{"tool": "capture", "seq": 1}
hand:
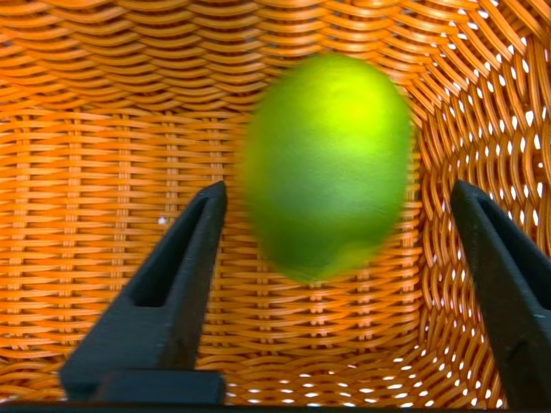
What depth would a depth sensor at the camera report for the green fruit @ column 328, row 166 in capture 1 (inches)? 5.2 inches
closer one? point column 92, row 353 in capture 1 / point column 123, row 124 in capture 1 point column 92, row 353 in capture 1
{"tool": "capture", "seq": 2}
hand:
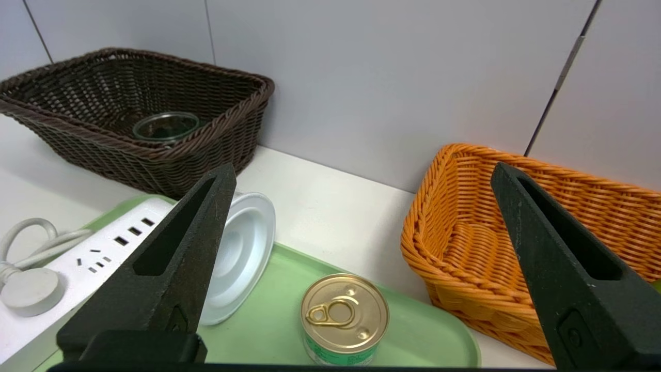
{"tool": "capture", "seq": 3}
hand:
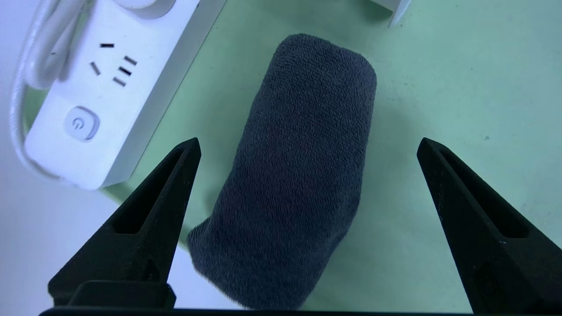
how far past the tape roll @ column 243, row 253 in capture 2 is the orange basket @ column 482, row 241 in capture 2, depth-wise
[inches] 2.9 inches
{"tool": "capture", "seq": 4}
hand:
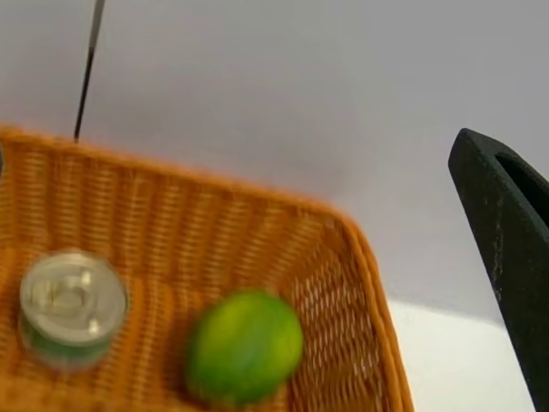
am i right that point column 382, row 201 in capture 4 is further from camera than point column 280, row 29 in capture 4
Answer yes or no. yes
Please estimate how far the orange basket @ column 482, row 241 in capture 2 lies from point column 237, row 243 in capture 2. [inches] 10.0 inches
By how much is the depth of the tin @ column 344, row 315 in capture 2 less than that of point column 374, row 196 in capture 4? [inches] 8.3 inches
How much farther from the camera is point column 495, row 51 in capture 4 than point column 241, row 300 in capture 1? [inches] 7.9 inches
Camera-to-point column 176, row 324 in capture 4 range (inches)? 16.5 inches
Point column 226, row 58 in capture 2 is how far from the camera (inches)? 17.8 inches
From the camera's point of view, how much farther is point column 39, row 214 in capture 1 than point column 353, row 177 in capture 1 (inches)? 2.1 inches
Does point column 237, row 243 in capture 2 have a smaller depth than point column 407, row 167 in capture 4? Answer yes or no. yes
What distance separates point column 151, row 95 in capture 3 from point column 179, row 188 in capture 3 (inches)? 3.0 inches
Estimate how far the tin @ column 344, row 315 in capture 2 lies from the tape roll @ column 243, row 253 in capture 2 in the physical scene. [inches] 4.0 inches
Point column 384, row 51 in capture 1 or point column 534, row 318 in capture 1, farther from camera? point column 384, row 51 in capture 1
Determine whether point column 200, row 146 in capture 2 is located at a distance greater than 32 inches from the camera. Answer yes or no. no
